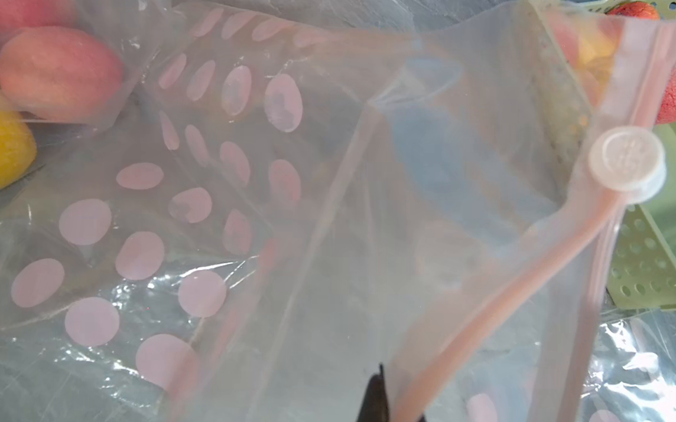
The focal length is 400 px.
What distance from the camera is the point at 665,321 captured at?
0.338 meters

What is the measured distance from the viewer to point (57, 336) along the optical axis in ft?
0.917

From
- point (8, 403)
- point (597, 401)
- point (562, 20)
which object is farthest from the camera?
point (562, 20)

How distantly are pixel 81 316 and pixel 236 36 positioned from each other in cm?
22.9

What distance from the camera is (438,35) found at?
1.284ft

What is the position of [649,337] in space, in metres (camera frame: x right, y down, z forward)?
(0.277, 0.106, 0.329)

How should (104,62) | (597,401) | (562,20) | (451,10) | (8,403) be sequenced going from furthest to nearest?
(451,10)
(562,20)
(597,401)
(104,62)
(8,403)

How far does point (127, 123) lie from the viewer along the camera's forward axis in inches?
12.65

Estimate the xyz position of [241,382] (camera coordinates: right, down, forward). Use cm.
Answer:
(-6.0, 10.3, 28.4)

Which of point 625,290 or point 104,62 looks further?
point 625,290

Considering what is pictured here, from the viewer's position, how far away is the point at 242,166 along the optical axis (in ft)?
1.060

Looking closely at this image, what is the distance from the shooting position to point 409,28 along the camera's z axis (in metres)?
0.388

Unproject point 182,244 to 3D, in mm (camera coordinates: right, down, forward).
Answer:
(-106, 20, 302)

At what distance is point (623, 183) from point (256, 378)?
10.15 inches

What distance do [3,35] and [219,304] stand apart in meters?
0.211

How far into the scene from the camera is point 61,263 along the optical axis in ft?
0.953

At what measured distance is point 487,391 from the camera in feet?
0.986

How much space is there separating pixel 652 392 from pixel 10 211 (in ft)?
1.640

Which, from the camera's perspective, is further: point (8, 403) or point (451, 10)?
point (451, 10)

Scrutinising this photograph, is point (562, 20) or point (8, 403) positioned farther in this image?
point (562, 20)

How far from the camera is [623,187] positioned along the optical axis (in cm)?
8.2

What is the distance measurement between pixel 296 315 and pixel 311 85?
0.181m

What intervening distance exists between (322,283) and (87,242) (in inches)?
6.21
